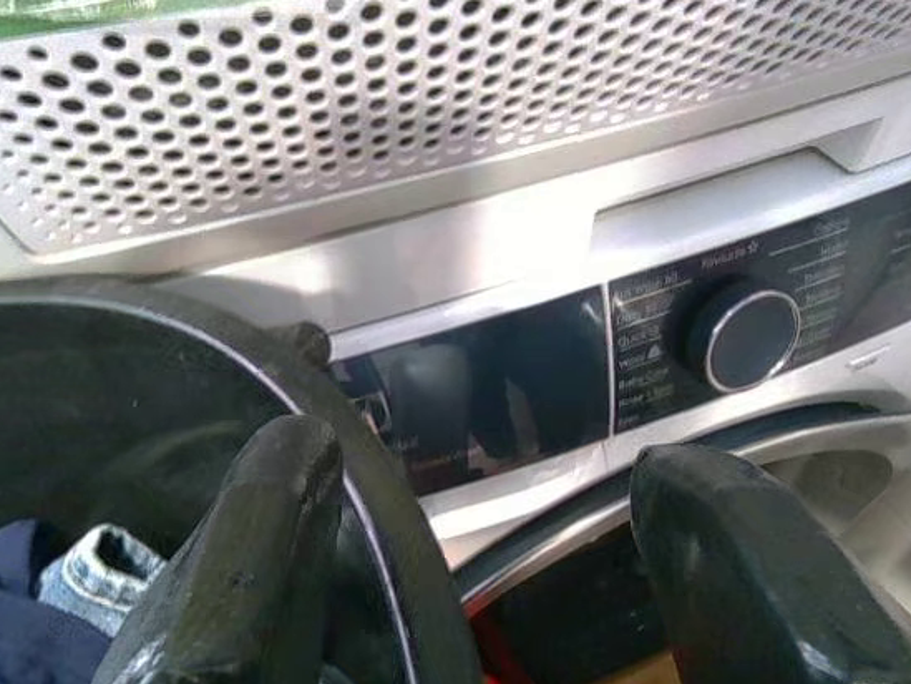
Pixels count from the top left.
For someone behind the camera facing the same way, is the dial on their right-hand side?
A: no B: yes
B

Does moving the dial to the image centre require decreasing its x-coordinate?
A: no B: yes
B

